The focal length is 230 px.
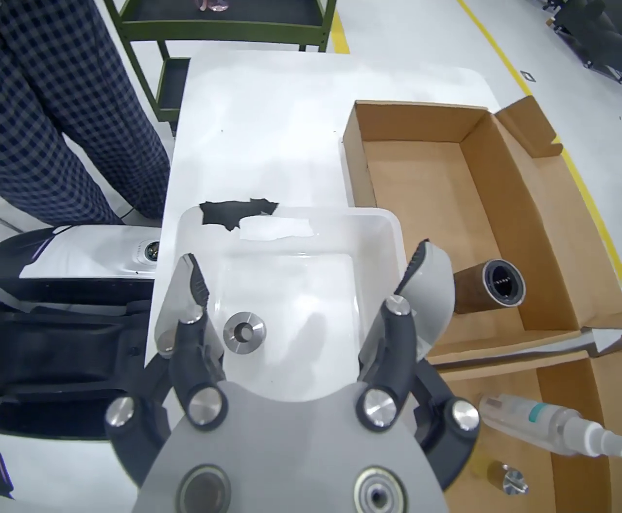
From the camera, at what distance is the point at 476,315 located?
28.5 centimetres

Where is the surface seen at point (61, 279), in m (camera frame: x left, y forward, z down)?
(0.510, 0.465, 0.073)

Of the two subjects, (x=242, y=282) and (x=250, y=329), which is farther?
(x=242, y=282)

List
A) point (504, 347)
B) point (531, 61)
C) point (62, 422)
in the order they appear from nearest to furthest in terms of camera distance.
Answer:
point (504, 347) < point (62, 422) < point (531, 61)

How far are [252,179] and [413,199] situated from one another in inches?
9.27

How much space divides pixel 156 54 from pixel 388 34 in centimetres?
154.0

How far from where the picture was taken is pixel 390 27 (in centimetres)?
158.9

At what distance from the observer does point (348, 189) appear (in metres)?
0.339

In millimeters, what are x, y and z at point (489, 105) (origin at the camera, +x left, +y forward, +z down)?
(-369, 426, -275)

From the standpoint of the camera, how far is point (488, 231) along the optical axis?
1.075 feet

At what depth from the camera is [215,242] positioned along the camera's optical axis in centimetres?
26.5

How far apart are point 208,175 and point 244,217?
6.14 inches

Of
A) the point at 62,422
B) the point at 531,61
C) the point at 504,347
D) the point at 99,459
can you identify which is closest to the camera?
the point at 504,347

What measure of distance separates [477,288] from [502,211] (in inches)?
6.24

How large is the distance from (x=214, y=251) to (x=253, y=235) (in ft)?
0.210

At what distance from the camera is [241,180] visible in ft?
1.080

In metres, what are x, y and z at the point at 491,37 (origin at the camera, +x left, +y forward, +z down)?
(-1.624, 1.764, -1.777)

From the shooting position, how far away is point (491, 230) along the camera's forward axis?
32.8cm

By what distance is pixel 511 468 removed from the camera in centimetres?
19.7

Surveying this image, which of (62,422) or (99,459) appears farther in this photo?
(62,422)

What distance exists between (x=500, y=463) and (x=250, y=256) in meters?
0.352

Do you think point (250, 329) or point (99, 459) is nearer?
point (250, 329)

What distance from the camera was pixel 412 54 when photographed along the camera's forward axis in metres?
1.486
